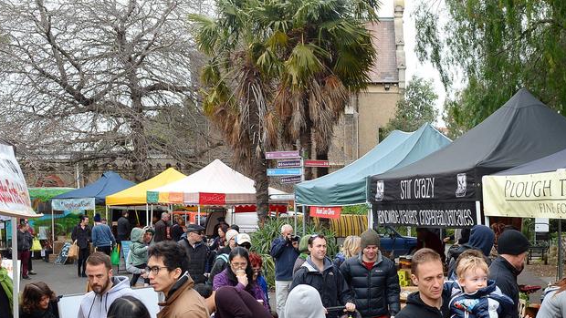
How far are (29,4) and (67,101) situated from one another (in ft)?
13.2

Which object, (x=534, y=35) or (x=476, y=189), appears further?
(x=534, y=35)

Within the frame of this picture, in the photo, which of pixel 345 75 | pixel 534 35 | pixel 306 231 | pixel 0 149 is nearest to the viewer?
pixel 0 149

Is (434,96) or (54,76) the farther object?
(434,96)

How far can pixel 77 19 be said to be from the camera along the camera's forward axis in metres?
26.8

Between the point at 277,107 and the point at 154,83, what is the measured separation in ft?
27.8

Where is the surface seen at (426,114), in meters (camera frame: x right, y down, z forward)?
(9.66, -3.04, 47.05)

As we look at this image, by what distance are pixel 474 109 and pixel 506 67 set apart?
4.02 feet

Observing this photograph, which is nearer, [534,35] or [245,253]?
[245,253]

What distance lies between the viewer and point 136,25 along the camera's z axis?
27986 mm

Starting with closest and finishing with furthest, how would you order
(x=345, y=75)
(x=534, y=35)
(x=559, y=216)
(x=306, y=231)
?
(x=559, y=216)
(x=534, y=35)
(x=306, y=231)
(x=345, y=75)

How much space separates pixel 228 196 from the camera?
1840cm

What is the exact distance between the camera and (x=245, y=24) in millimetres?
22983

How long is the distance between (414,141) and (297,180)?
273 inches

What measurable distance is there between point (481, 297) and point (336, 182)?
8.89 m

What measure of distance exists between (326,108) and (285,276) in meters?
11.3

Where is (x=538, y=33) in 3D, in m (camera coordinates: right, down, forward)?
(4.37, -2.18, 11.84)

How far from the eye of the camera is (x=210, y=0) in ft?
91.6

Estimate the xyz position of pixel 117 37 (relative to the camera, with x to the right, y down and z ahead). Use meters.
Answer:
(-5.96, -4.40, 27.87)

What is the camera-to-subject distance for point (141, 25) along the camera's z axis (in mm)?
27940

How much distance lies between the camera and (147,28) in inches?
1099

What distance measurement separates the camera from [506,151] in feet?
27.1

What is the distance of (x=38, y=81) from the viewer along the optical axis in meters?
27.0
